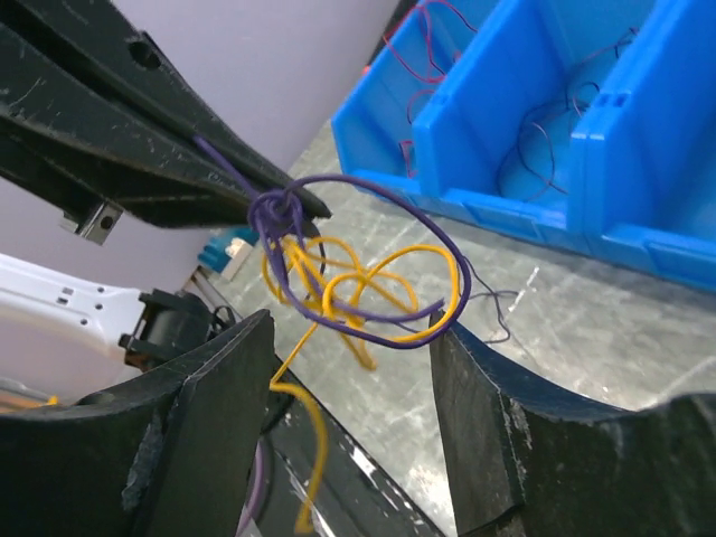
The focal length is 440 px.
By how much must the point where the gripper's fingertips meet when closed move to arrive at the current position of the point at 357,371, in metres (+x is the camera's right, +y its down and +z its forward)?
(-0.004, 0.086, 0.284)

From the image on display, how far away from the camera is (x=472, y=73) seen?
15.32 inches

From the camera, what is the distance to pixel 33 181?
0.153 m

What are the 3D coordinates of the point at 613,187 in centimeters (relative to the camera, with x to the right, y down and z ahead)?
(15.9, -5.1, 28.2)

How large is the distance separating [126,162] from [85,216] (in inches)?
2.28

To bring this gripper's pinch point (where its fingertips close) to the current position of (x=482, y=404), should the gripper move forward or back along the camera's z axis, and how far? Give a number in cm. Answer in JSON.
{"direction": "back", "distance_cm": 6.9}

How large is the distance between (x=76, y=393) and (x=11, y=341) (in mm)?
130

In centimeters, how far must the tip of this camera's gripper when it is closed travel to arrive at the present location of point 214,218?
7.3

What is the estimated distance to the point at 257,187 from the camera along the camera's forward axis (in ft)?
0.514

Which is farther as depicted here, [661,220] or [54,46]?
[661,220]

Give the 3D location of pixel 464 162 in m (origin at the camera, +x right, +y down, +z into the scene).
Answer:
(0.092, -0.097, 0.412)

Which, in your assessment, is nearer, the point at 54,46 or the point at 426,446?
the point at 54,46

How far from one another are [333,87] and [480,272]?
0.542 m

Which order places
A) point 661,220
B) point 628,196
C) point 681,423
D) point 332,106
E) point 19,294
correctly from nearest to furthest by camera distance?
point 681,423 → point 628,196 → point 661,220 → point 19,294 → point 332,106

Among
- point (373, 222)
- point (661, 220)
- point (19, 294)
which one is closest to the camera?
point (661, 220)

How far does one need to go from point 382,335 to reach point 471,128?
0.216m

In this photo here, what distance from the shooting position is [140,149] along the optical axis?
0.138 m

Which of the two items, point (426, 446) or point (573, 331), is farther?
point (426, 446)

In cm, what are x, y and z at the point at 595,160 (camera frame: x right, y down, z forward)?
(14.3, -6.6, 27.2)

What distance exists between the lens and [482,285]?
39.8 centimetres

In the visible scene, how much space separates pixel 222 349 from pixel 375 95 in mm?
464

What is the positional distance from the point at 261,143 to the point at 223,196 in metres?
0.641

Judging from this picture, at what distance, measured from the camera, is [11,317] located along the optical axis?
38.6 centimetres

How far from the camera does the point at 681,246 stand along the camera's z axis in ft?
0.845

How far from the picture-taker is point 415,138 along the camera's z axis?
39.6 centimetres

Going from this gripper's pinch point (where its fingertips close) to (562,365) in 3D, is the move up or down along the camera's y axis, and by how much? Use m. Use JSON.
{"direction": "down", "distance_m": 0.054}

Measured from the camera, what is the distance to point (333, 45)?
0.781m
